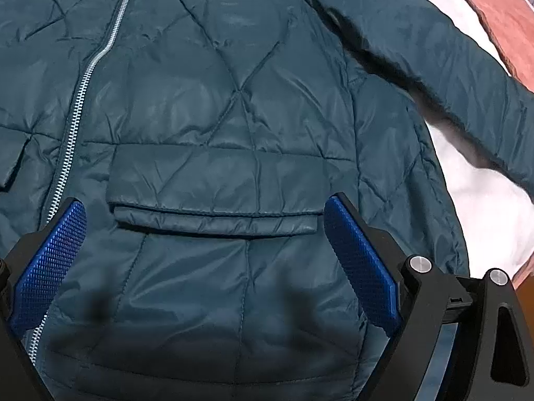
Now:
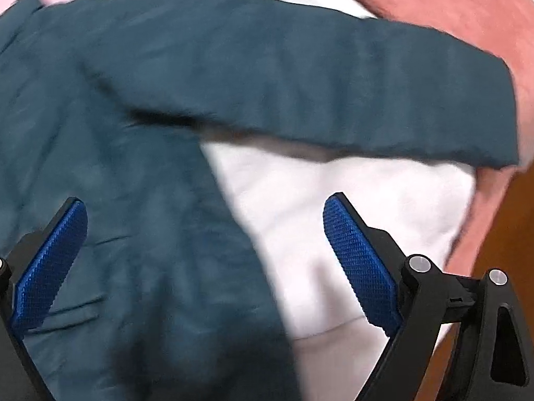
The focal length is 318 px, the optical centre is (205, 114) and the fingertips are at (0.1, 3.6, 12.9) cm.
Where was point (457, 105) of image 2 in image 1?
out of view
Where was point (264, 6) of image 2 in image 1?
[455, 32]
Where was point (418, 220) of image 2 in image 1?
[519, 239]
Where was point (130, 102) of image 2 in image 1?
[368, 47]
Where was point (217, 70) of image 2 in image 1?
[433, 59]
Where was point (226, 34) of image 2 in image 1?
[436, 37]
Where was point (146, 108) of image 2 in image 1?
[381, 59]
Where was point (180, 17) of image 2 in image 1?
[401, 3]
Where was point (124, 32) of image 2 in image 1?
out of view
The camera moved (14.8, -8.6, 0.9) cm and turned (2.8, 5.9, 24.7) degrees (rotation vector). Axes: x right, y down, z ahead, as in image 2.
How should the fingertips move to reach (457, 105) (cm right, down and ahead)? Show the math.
In image 1: out of view, so can't triangulate
Depth ≈ 20.9 cm
Right of the camera ≈ 21.7 cm
Down from the camera ≈ -0.7 cm
From the fingertips = (right, down, depth) - fingertips = (21.7, -0.7, 20.9) - (0.1, 3.6, 12.9) = (21.6, -4.3, 8.0) cm
Between the fingers? no
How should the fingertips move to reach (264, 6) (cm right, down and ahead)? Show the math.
In image 1: (455, 32)
Lens distortion: too large to triangulate
Depth ≈ 31.4 cm
Right of the camera ≈ 6.2 cm
Down from the camera ≈ -11.2 cm
From the fingertips = (right, down, depth) - fingertips = (6.2, -11.2, 31.4) - (0.1, 3.6, 12.9) = (6.1, -14.8, 18.5) cm
Between the fingers? no
